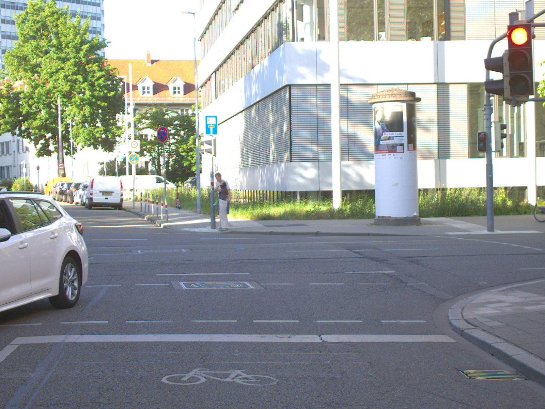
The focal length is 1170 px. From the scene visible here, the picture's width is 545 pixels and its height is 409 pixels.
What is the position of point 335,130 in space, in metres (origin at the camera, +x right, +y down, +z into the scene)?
(2.53, -2.98, 47.26)

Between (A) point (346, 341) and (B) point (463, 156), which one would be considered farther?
(B) point (463, 156)

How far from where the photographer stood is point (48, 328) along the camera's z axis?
485 inches

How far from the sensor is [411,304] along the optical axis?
14674 millimetres

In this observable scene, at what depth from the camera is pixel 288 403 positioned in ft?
27.0

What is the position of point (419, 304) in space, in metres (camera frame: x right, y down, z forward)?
(1.84, 1.24, 14.64)

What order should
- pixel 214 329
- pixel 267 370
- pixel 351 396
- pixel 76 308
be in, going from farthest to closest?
1. pixel 76 308
2. pixel 214 329
3. pixel 267 370
4. pixel 351 396

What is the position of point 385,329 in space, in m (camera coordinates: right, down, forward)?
(1.19, 1.31, 12.32)

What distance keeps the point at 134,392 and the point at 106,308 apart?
18.0ft

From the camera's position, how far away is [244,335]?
11737 millimetres

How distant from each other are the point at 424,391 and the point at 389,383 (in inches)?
12.3

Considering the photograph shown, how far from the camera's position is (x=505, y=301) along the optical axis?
579 inches

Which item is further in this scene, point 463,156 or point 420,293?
point 463,156

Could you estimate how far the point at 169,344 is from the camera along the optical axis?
11.0 metres

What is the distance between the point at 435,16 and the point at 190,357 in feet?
147

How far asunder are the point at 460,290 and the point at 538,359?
6.32m

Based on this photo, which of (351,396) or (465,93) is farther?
(465,93)

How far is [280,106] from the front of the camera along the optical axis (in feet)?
173

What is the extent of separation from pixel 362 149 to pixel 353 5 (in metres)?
5.79

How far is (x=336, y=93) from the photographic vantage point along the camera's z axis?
4720cm

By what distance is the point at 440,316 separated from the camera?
44.4 ft

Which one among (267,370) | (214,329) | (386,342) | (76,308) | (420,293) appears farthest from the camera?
(420,293)

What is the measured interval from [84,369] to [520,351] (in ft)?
12.7
